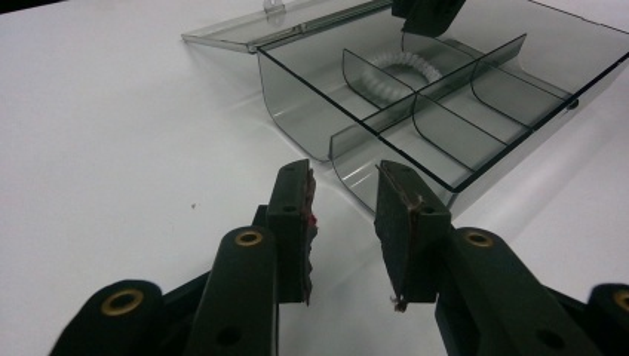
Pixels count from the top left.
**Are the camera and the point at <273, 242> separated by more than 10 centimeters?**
no

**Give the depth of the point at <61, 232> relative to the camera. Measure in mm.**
about 146 millimeters

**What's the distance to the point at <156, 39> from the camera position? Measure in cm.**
about 26.6 centimeters

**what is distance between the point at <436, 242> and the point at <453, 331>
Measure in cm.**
about 1.9 centimeters

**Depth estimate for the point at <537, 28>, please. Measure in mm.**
about 216 millimeters

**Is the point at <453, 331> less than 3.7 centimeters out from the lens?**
no

